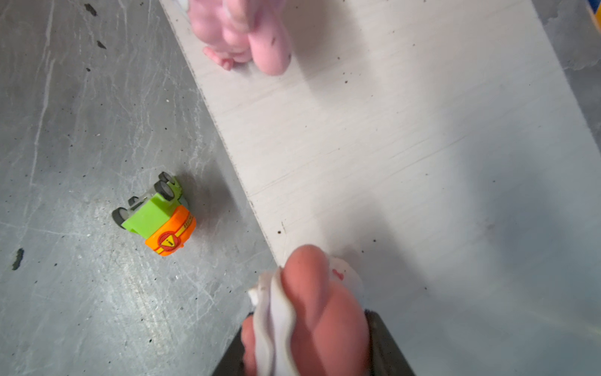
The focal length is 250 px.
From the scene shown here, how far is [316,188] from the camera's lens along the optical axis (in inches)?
5.11

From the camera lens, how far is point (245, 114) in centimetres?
12.9

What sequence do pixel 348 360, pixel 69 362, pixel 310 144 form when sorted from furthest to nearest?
pixel 69 362, pixel 310 144, pixel 348 360

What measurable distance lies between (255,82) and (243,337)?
107mm

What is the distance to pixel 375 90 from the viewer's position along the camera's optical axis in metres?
0.134

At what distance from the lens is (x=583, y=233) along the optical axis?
0.139m

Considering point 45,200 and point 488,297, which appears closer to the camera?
point 488,297

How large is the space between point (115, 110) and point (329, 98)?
159mm

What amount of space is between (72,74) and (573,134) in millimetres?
332

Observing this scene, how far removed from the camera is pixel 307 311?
0.073 m

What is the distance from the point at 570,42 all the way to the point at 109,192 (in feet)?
1.334

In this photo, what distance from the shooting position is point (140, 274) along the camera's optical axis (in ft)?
0.609

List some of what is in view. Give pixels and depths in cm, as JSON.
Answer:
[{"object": "pink-and-white figurine", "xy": [312, 333], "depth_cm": 7.1}]

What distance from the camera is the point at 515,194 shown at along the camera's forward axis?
0.449 feet

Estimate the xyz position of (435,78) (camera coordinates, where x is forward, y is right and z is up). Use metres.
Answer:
(0.136, 0.076, 0.058)

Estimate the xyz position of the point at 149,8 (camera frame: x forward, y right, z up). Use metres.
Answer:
(0.192, -0.113, 0.126)

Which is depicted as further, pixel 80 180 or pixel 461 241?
pixel 80 180

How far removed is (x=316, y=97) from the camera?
0.131 meters
